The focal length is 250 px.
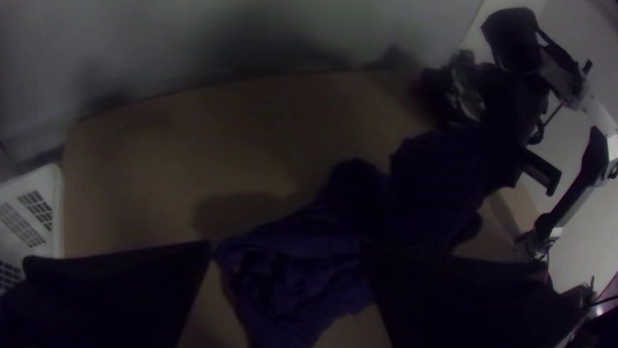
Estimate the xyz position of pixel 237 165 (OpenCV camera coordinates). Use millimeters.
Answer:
(-122, -15, 418)

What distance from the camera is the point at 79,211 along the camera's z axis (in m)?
0.286

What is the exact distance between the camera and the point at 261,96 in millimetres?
536

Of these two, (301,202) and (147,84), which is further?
(147,84)

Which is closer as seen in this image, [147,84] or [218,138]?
[218,138]

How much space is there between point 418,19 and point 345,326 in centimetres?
98.8

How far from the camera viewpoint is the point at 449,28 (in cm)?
85.4

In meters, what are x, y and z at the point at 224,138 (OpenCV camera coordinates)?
(-0.155, -0.067, 0.445)

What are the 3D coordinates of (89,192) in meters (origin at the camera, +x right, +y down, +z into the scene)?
(-0.374, 0.028, 0.310)

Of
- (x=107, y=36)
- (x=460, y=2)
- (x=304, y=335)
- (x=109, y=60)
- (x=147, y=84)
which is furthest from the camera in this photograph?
(x=460, y=2)

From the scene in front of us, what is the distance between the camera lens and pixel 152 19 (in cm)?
41.7

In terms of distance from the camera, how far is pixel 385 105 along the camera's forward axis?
63.4cm

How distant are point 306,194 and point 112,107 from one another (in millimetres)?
596

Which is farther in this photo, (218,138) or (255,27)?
(255,27)

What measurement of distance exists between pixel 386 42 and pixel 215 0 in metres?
0.621

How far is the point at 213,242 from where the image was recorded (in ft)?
1.090

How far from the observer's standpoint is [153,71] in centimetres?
52.8

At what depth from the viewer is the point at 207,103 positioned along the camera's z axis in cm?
49.0

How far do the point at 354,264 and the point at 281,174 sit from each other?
0.194 m

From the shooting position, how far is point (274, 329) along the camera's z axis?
0.836ft

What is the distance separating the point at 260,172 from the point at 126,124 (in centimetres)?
30.5

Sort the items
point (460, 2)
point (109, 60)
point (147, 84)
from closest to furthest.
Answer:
1. point (109, 60)
2. point (147, 84)
3. point (460, 2)

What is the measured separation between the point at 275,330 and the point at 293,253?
0.098m
